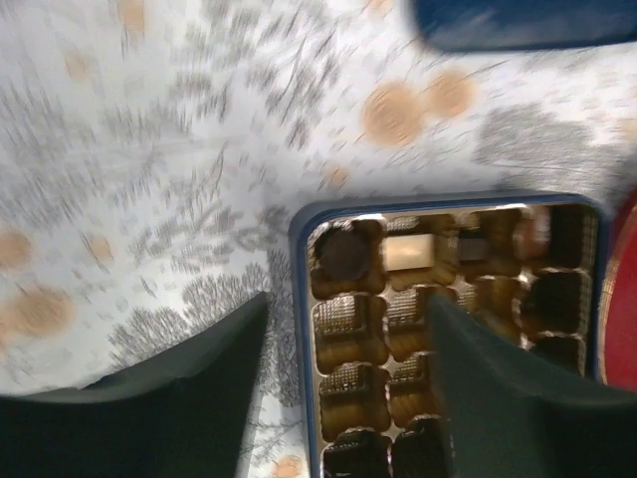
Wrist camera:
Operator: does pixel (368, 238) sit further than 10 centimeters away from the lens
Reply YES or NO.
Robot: YES
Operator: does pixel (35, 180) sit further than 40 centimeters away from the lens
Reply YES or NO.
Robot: NO
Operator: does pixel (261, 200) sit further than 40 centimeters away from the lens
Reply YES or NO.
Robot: NO
